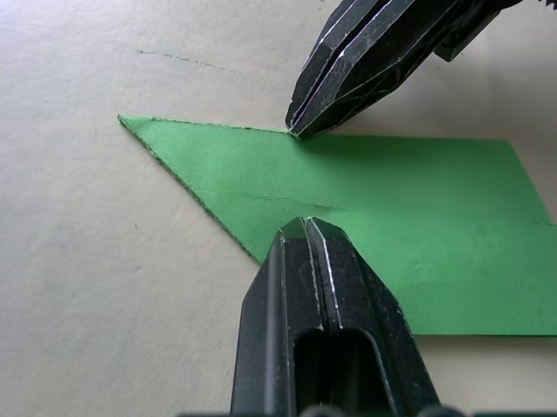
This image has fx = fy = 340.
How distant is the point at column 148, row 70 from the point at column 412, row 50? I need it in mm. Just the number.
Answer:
96
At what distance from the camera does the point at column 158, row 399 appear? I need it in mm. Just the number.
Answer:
79
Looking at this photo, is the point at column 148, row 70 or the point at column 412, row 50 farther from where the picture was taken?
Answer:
point at column 148, row 70
